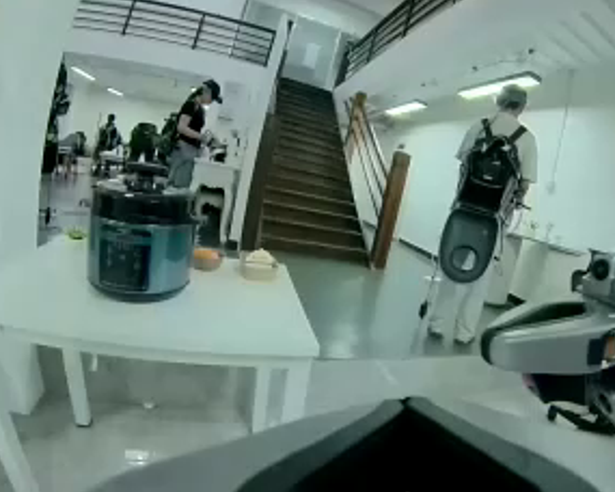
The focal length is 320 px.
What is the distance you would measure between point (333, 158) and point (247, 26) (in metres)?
3.727

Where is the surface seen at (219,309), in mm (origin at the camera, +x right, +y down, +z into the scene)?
(-220, 155, 811)

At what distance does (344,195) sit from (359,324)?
2.555 meters

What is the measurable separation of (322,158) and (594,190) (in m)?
3.585

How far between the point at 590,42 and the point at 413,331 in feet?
9.671

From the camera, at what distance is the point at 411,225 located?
5.041 m

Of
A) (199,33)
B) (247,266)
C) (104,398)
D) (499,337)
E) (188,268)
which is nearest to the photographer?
(499,337)

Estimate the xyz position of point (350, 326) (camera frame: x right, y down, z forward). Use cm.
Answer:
(26.6, 52.3, 205.6)

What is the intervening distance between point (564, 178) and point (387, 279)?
2.058m

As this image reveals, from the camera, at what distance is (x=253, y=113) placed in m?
3.003

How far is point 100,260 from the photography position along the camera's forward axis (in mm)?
691

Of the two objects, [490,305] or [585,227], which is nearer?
[585,227]

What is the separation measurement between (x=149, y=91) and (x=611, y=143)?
7949 millimetres

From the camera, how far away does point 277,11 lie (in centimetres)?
609.9

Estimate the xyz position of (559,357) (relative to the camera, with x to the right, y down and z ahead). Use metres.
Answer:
(0.159, 0.075, 0.163)

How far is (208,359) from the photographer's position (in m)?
0.664

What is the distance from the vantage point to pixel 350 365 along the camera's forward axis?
1.633 m

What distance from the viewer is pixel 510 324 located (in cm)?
20.1

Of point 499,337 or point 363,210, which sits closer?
point 499,337

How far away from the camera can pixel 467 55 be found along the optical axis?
3.014m

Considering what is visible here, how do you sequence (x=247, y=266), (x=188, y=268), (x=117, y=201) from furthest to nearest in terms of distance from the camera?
1. (x=247, y=266)
2. (x=188, y=268)
3. (x=117, y=201)

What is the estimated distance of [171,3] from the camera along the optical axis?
5.717 metres

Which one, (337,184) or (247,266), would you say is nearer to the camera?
(247,266)
